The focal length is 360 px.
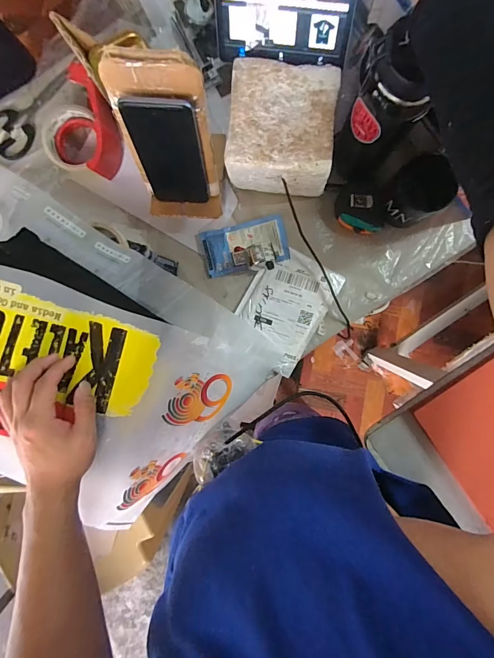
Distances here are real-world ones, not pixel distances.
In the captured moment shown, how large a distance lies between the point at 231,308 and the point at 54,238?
280mm

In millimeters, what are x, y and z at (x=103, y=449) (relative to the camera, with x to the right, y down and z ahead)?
(-170, 142, 451)

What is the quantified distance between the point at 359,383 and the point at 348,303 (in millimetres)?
867

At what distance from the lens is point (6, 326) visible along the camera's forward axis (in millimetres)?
471

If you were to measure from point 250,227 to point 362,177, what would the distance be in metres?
0.190

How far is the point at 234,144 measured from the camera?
1.526 ft

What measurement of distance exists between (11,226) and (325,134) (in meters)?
0.472

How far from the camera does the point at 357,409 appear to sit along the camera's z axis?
1.372m

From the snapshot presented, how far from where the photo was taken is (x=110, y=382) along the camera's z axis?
0.451 m

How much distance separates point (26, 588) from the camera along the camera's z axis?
374 millimetres

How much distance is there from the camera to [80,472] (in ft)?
1.372

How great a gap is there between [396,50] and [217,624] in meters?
0.491

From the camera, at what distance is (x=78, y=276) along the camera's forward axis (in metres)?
0.476

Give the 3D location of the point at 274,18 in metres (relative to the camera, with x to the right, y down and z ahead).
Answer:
(0.035, -0.383, 0.425)

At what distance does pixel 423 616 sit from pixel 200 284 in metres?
0.508

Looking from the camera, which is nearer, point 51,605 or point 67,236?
point 51,605

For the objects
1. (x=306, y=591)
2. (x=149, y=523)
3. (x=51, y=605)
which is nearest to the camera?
(x=306, y=591)

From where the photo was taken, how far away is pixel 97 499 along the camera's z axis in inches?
18.09

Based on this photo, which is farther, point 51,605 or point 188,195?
point 188,195

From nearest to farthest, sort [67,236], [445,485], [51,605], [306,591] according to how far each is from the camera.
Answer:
[306,591] → [51,605] → [445,485] → [67,236]

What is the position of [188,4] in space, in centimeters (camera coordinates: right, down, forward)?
(-9.0, -51.1, 55.2)

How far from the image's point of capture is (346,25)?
41.5 cm

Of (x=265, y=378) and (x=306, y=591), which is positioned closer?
(x=306, y=591)
